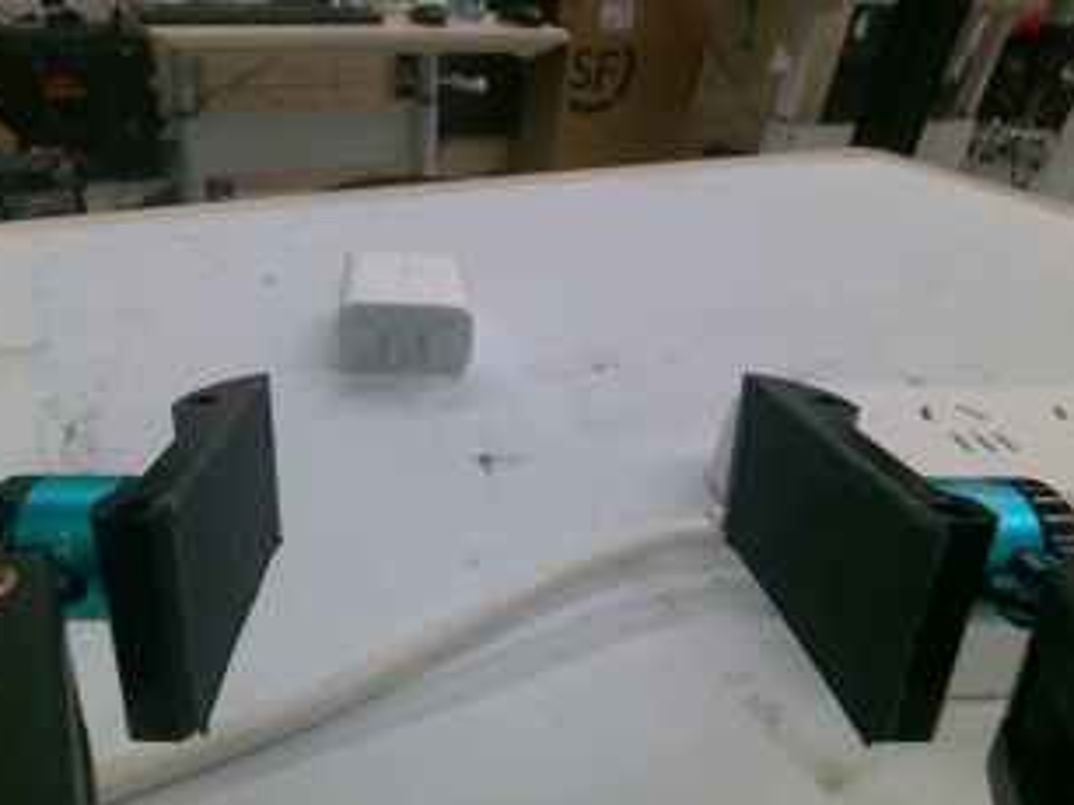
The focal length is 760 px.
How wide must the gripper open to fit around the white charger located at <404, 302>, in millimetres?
approximately 44 millimetres

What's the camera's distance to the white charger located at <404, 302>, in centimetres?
approximately 25.7 centimetres

